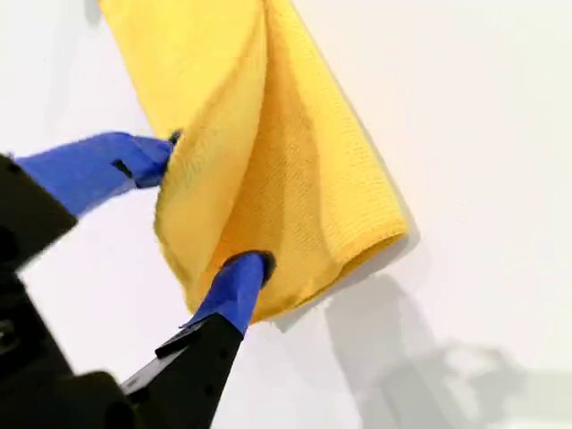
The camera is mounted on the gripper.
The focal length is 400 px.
sensor-to-surface at (490, 113) distance	15 centimetres
the surface at (427, 63) range from camera	16 centimetres
camera depth of the surface at (304, 78)	18 centimetres
the surface at (525, 206) depth estimate	14 centimetres
